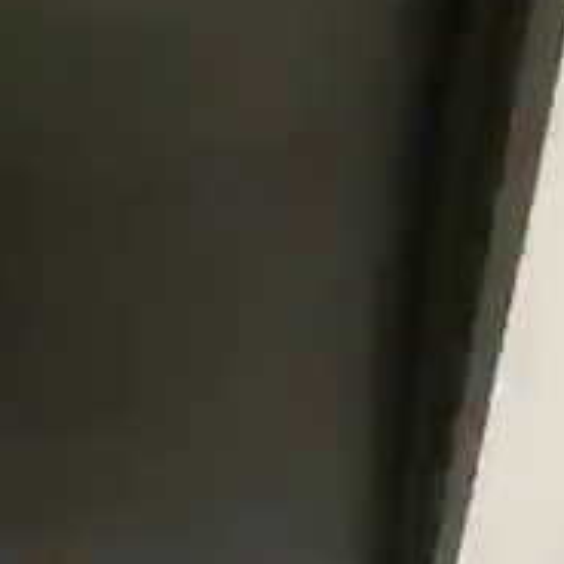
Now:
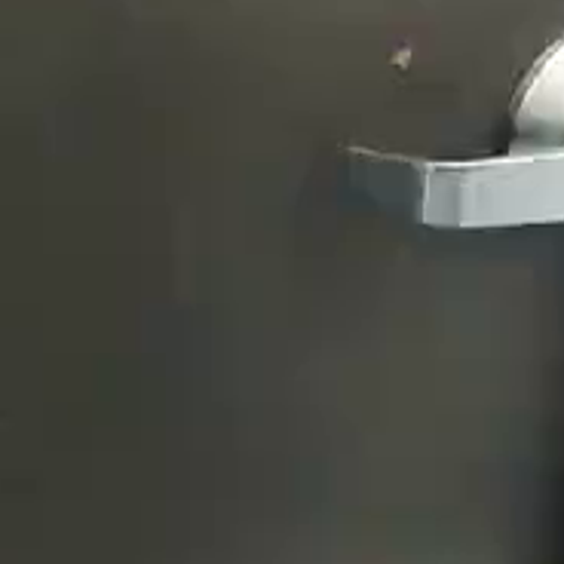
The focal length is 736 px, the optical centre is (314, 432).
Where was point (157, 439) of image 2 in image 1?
[90, 57]
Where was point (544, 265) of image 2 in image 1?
out of view
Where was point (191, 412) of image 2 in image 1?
[113, 34]
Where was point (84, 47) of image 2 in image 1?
out of view
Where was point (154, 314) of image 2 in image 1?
out of view
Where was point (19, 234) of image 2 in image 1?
out of view
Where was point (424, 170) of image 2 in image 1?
out of view
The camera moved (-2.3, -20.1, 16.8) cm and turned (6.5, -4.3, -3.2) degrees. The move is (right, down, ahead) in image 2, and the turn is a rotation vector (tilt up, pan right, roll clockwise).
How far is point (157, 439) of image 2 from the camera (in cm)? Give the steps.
Same point in image 1: (90, 57)
Lens distortion: small
Corrected for the turn = (90, 57) rotated by (-6.5, 4.3, 3.2) degrees = (176, 153)
Disparity in y = 153 - 439 = -286 px
Pixels from centre = 153 - 432 = -279 px
Depth = (focal length * move down - pixels from centre * move ahead) / disparity = (736 * (-20.1) - (-279) * 16.8) / (-286) = (-14793.6 - (-4687.2)) / (-286) = -10106.4 / (-286) = 35.3 cm
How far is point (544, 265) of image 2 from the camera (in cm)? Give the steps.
Same point in image 1: out of view, so can't triangulate
Depth ≈ 36.2 cm
